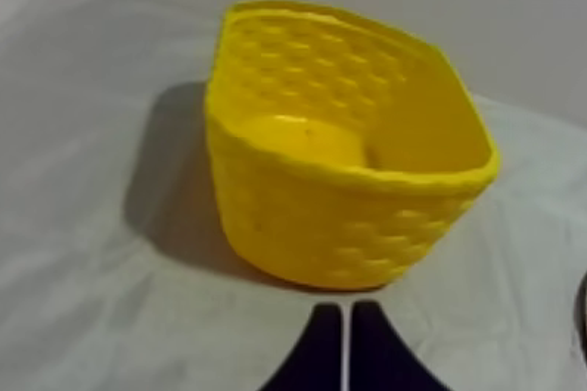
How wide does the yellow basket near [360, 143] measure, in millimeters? 167 millimeters
